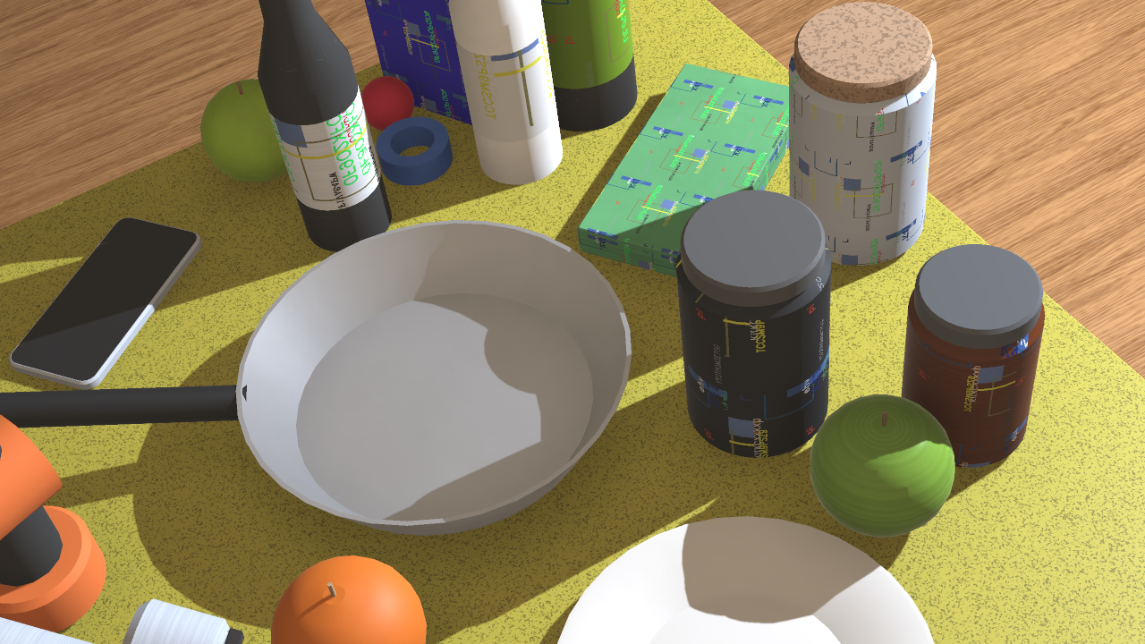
> Checking: how far is the pan located at (409,378) from my camera right now (cm)? Number only.
100.6
> If I'm looking through this camera, how far away is the jar located at (975,348) (cm)? Number only.
84.1
> Tell me if pixel (1081,24) is beyond 99 cm from the camera. Reply YES or NO.
YES.
> Find which of pixel (69,377) and pixel (373,51) lies farther from the camera.
pixel (373,51)
> Find the distance between pixel (590,434) and the camera. (Unit: cm) Number only.
93.3
> depth of pixel (372,134)
(Unit: cm) Number only.
117.4
> Give the depth of pixel (870,445) relative to the camera. (Unit: cm) Number only.
85.0
> Depth estimate for pixel (413,60), please. (Unit: cm) Number only.
115.2
